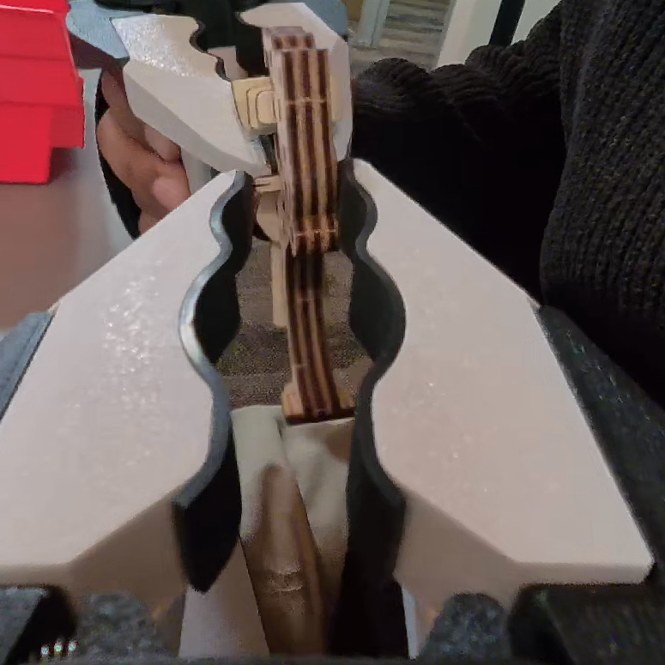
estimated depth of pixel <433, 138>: 330 mm.
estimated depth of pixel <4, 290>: 308 mm.
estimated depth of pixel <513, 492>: 75 mm.
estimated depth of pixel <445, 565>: 73 mm.
